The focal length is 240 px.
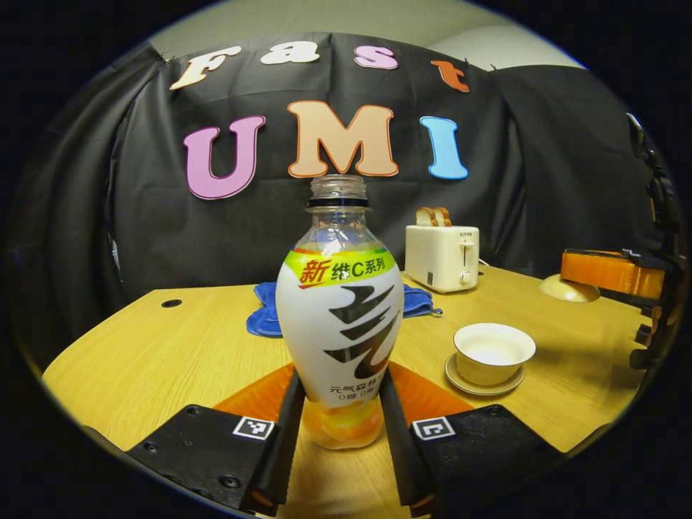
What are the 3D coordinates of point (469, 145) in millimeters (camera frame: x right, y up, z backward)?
(495, 521, -721)

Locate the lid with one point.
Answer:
[571, 290]

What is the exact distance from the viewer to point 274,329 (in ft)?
1.097

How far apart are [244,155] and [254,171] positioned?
0.075 metres

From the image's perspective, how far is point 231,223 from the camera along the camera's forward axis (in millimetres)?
644

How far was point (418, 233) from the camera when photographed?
22.11 inches

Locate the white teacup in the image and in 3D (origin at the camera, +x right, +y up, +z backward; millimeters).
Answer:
(494,352), at (164, -115, -198)

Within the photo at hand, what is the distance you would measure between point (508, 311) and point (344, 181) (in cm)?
44.2

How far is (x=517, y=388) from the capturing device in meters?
0.158

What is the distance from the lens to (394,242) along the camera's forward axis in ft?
2.417

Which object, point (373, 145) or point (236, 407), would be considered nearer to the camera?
point (236, 407)

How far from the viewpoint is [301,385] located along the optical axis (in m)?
0.110

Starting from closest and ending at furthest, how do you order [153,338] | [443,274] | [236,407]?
[236,407] < [153,338] < [443,274]

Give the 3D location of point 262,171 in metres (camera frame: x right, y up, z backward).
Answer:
(-0.255, 0.305, -0.626)

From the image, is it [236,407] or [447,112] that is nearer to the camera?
[236,407]

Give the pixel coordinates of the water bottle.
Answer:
[340, 317]

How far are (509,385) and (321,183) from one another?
254mm

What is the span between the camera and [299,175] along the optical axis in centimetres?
64.7

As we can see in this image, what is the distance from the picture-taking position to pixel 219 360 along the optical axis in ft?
0.816

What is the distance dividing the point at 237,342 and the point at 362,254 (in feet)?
1.023
